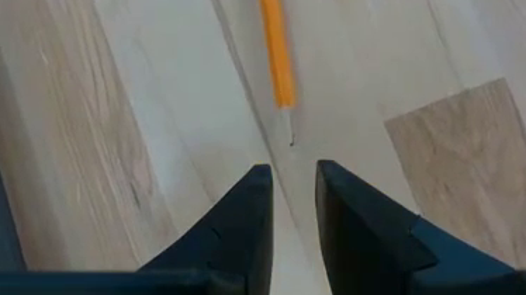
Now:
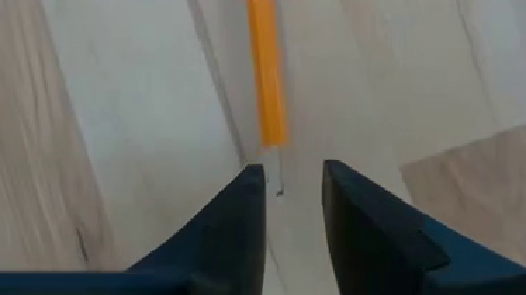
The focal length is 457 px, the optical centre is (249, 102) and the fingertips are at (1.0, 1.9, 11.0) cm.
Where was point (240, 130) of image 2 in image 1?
[257, 105]
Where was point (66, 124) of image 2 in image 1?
[120, 103]
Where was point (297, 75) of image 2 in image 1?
[301, 53]
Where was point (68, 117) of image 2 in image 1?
[121, 97]
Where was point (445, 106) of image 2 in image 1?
[417, 72]
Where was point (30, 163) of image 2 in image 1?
[93, 134]
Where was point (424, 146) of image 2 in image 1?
[402, 104]
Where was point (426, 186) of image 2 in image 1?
[406, 136]
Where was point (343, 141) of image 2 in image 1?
[340, 104]
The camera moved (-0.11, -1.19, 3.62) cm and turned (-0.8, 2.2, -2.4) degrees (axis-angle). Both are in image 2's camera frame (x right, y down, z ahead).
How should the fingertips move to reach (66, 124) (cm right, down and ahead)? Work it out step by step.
Same point in image 1: (120, 103)
Lens distortion: small
Without the rotation = (120, 103) rotated by (0.8, -2.2, 2.4) degrees = (101, 91)
Shift in x = 101 − 66 = 35 px
Pixels from centre = 101 − 249 = -148 px
Depth = (focal length × move right − pixels from centre × move ahead) ÷ shift = (457 × (-0.11) − (-148) × 3.62) ÷ 35 = (-50.27 − (-535.76)) ÷ 35 = 485.49 ÷ 35 = 13.9 cm
Right of the camera = (x − centre x) × depth ÷ focal length = (66 − 249) × 13.9 ÷ 457 = -5.6 cm
Down from the camera = (y − centre y) × depth ÷ focal length = (124 − 102) × 13.9 ÷ 457 = 0.7 cm
From the fingertips = (right, down, depth) − fingertips = (-5.6, 0.7, 13.9) − (1.0, 1.9, 11.0) = (-6.6, -1.2, 2.9) cm
Between the fingers? no
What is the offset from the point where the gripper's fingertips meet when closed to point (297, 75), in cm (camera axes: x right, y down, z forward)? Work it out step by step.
Same point in image 1: (301, 53)
Lens distortion: small
Without the rotation = (301, 53) rotated by (0.8, -2.2, 2.4) degrees = (285, 49)
Shift in y = 49 − 75 = -26 px
Pixels from centre = 49 − 102 = -53 px
Depth = (focal length × move down − pixels from centre × move ahead) ÷ shift = (457 × (-1.19) − (-53) × 3.62) ÷ (-26) = (-543.83 − (-191.86)) ÷ (-26) = -351.97 ÷ (-26) = 13.5 cm
Right of the camera = (x − centre x) × depth ÷ focal length = (297 − 249) × 13.5 ÷ 457 = 1.4 cm
Down from the camera = (y − centre y) × depth ÷ focal length = (75 − 102) × 13.5 ÷ 457 = -0.8 cm
From the fingertips = (right, down, depth) − fingertips = (1.4, -0.8, 13.5) − (1.0, 1.9, 11.0) = (0.4, -2.7, 2.5) cm
Between the fingers? no
